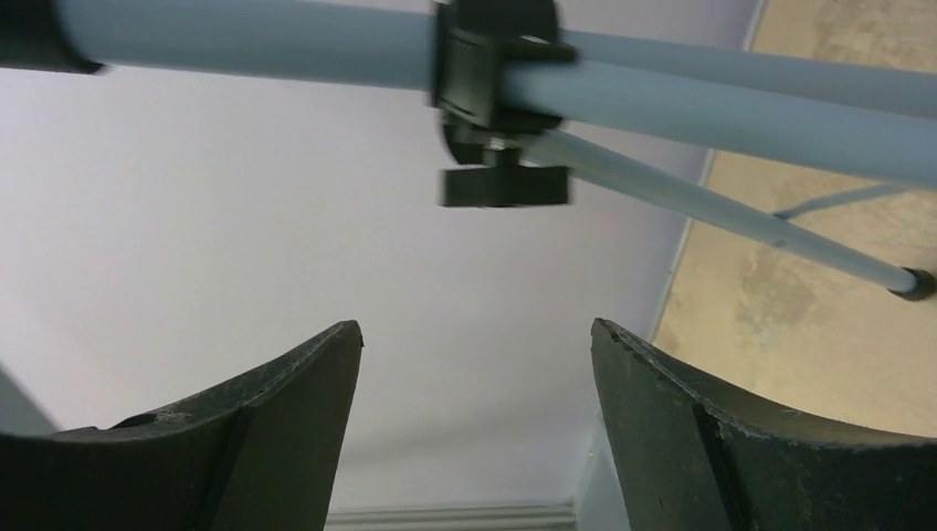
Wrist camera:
Does the pole @ (728,111) appear on the left or right relative to the tool tip?
Answer:
right
Quick one: fingertip distance to the black clamp @ (497,66)? I need it in cm.
Answer:
about 8.5 cm
What's the forward offset of the pole @ (728,111) from the fingertips along the tool axis? I need it in cm.
Answer:
about 0.8 cm
